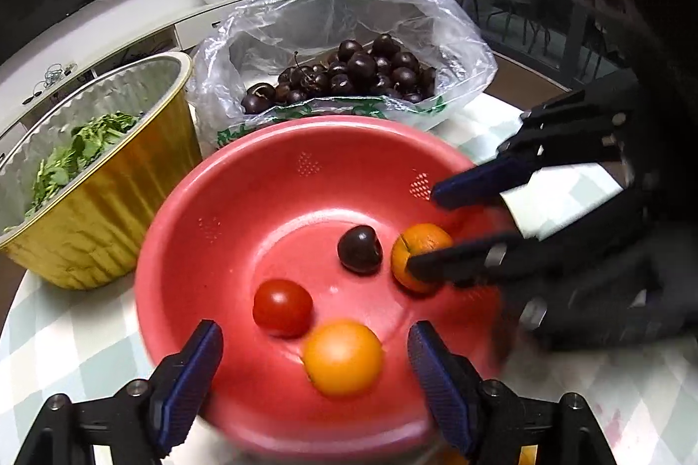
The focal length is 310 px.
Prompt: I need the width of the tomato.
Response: ~33 millimetres

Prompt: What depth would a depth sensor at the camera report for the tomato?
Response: ~156 millimetres

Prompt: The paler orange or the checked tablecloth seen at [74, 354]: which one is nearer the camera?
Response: the paler orange

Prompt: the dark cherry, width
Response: ~26 millimetres

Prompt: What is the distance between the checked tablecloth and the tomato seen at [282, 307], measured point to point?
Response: ~177 millimetres

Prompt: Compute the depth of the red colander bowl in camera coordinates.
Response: ~194 millimetres

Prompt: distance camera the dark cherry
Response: ~179 millimetres

